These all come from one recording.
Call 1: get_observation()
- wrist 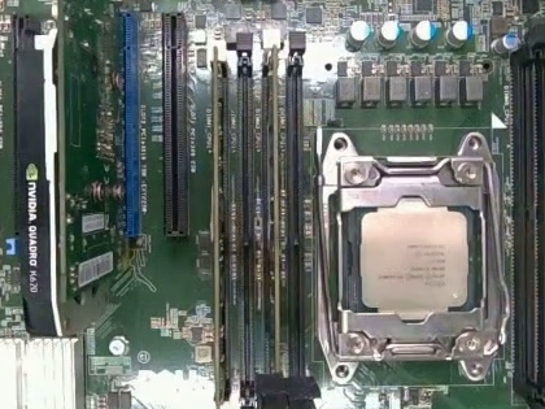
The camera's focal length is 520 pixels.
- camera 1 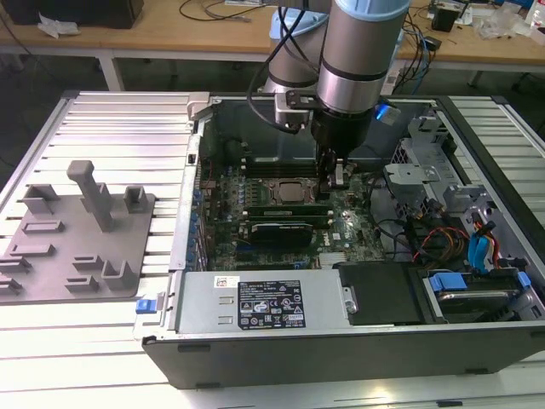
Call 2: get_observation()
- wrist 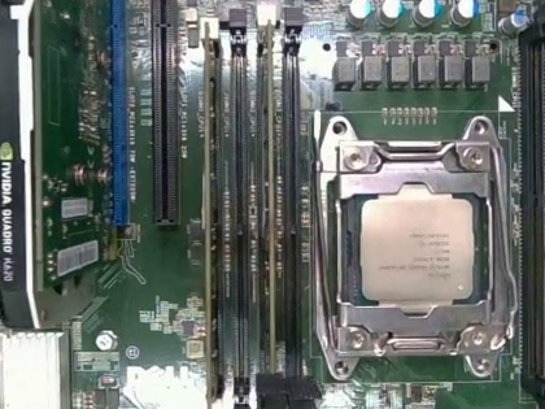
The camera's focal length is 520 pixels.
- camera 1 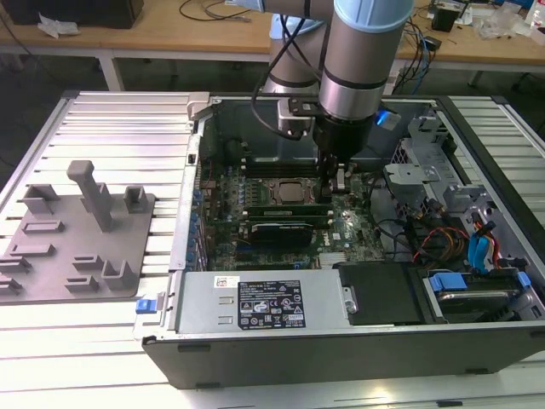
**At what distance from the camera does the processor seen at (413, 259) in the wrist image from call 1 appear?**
I'd estimate 20.9 centimeters.

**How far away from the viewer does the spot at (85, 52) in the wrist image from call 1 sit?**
I'd estimate 15.7 centimeters.

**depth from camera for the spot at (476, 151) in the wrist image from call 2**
The camera is 19.9 centimeters from the spot at (476, 151) in the wrist image from call 2.

